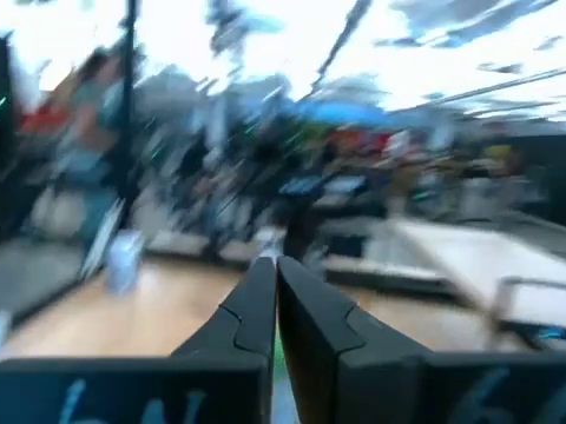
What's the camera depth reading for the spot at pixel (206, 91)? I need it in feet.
about 8.9 feet

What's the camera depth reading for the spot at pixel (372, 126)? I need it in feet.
about 11.3 feet

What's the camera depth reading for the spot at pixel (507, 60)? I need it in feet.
about 11.1 feet

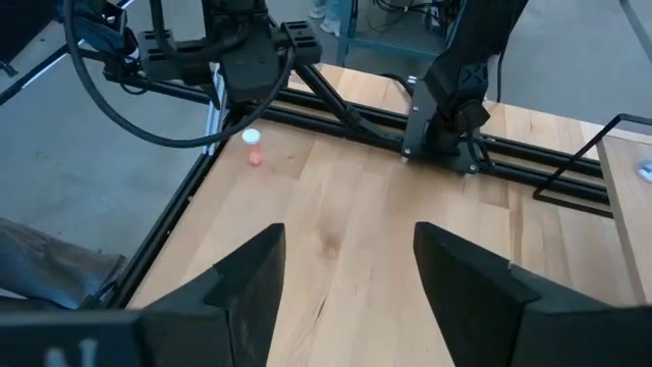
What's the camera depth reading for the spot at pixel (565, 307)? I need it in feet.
about 0.2 feet

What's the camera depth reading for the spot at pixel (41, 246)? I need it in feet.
about 2.9 feet

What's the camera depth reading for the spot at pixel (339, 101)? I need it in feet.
about 1.7 feet

